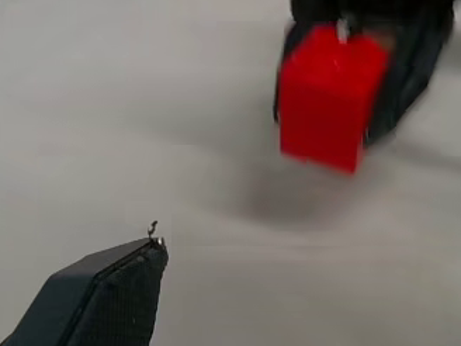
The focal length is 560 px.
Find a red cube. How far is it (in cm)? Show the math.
Position in the image: (329, 82)
Endpoints: (307, 159), (343, 39)
Size in the image = √((343 - 307)² + (159 - 39)²) = 125 px
Actual size ≈ 4.4 cm
Distance = focal length × actual size / size in the image = 560 × 4.4 / 125 = 19.7 cm
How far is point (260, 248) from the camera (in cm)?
21.0
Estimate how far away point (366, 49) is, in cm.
19.3
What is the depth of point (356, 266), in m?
0.20
